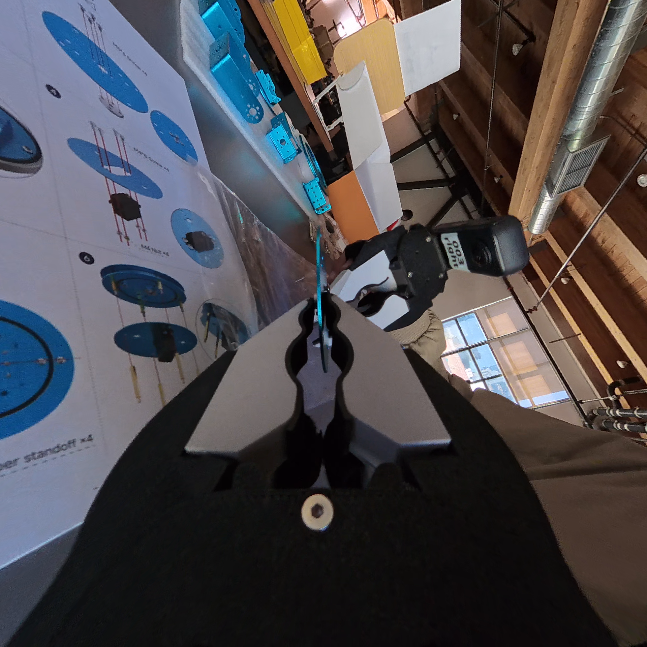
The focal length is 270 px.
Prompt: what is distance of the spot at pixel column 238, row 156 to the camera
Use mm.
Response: 276 millimeters

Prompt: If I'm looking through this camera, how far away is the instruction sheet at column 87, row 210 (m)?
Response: 0.113 meters

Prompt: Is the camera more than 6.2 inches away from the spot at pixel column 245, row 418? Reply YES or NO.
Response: NO

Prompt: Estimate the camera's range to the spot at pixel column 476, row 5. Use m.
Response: 4.381 meters

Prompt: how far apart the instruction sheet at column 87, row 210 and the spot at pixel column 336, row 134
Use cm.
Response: 353.2 centimeters

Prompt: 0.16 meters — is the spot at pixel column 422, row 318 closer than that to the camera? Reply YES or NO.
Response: NO

